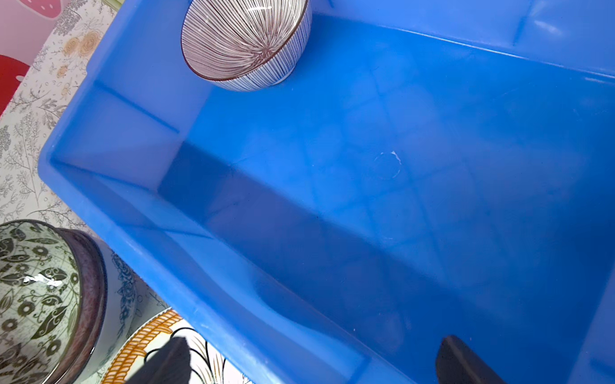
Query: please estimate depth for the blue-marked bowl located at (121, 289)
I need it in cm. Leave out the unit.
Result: 23.6
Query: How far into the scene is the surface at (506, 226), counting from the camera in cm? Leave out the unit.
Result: 18.5
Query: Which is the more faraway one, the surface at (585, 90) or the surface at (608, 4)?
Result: surface at (585, 90)
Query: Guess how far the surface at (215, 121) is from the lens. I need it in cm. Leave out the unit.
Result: 29.5
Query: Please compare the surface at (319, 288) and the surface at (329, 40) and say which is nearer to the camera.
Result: surface at (319, 288)
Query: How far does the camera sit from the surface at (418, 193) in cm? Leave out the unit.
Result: 20.9
